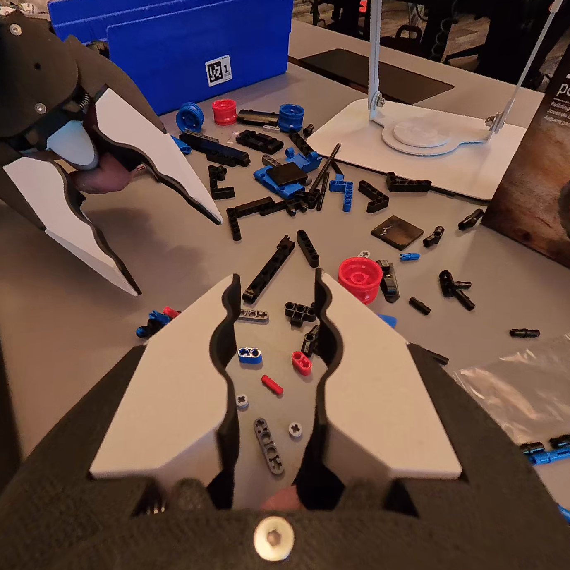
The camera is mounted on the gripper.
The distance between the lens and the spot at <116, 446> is 0.06 m.
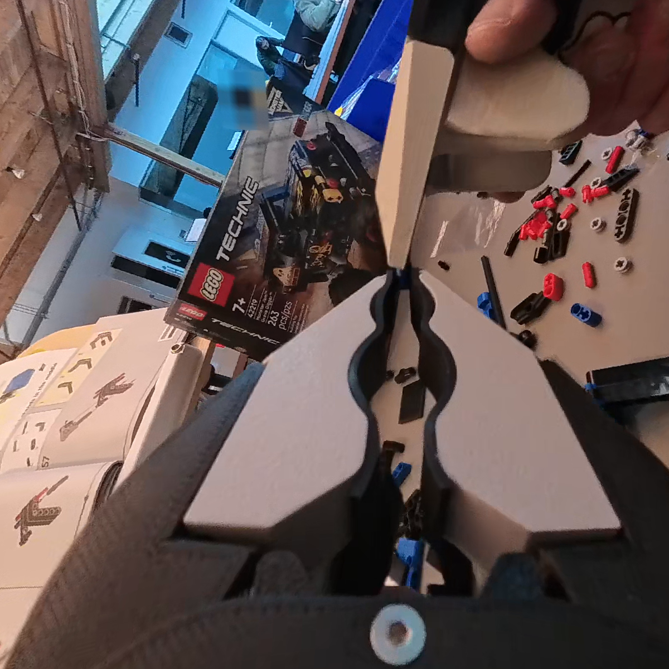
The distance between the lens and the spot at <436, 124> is 0.13 m.
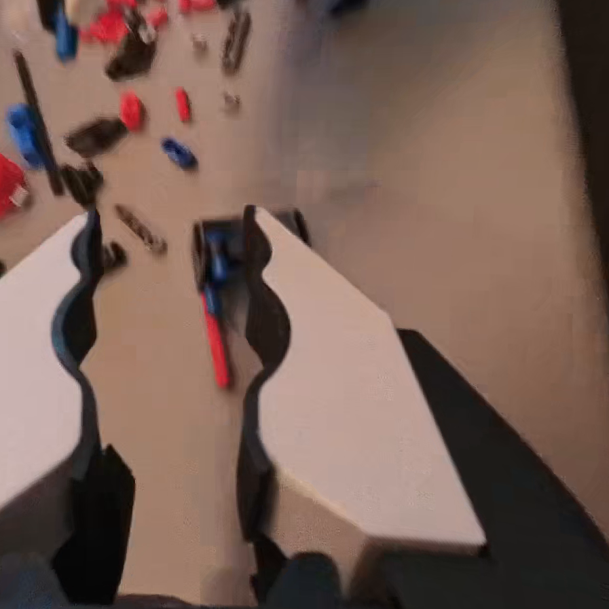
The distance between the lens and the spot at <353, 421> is 0.08 m.
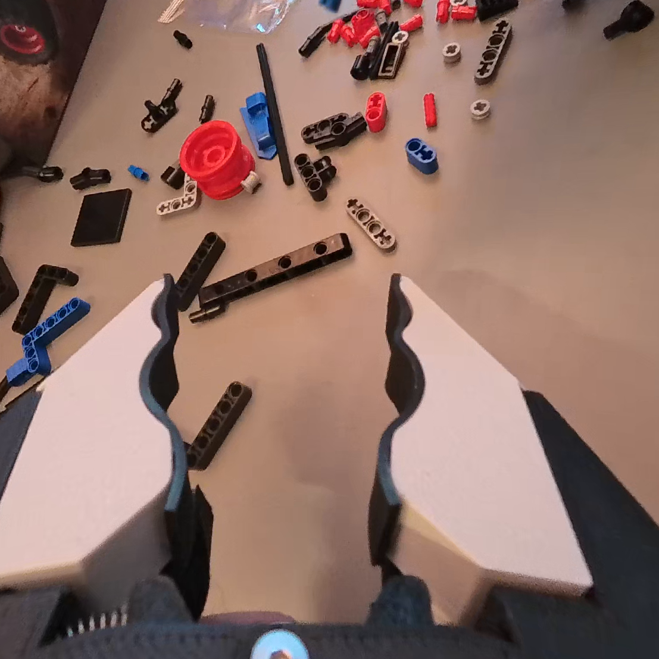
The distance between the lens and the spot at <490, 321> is 0.18 m.
